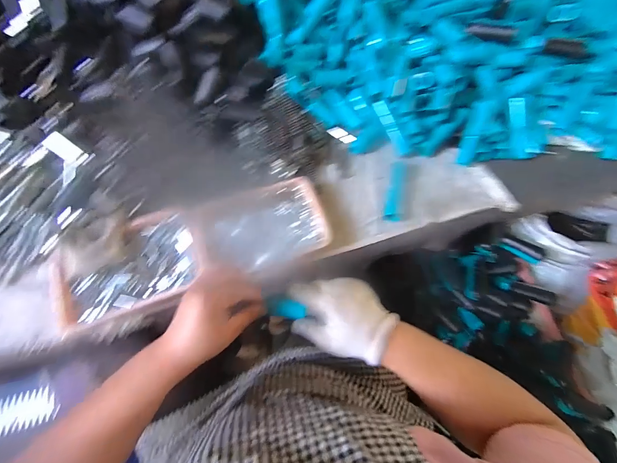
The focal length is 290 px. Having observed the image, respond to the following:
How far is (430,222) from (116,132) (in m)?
0.574

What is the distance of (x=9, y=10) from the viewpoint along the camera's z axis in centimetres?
61.6

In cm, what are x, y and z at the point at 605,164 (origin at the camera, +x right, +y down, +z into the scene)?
(72.1, -16.1, 71.2)

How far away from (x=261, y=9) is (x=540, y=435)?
73.0 cm

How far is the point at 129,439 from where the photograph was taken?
0.308 meters

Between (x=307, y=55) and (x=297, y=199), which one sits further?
(x=307, y=55)

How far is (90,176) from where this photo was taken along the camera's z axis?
485mm

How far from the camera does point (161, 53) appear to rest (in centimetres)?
52.2

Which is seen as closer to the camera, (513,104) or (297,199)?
(297,199)

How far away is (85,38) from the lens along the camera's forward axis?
58.3 centimetres

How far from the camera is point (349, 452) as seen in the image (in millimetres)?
253

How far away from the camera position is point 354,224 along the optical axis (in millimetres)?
544

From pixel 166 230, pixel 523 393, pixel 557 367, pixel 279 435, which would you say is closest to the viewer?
pixel 279 435

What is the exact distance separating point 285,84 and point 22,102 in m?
0.494

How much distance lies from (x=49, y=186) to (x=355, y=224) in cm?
51.6

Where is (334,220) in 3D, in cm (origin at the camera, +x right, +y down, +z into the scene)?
(4.9, -2.1, 54.7)

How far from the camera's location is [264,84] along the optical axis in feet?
1.804

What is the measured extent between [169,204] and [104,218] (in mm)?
95

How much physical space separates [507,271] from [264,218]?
62.9 cm

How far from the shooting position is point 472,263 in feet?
2.326

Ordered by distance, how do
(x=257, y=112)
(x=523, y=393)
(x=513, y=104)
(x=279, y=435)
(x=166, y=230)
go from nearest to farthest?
(x=279, y=435), (x=523, y=393), (x=166, y=230), (x=257, y=112), (x=513, y=104)

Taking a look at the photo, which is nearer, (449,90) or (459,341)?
(449,90)

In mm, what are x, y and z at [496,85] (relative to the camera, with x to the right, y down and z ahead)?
(400, -310, 625)
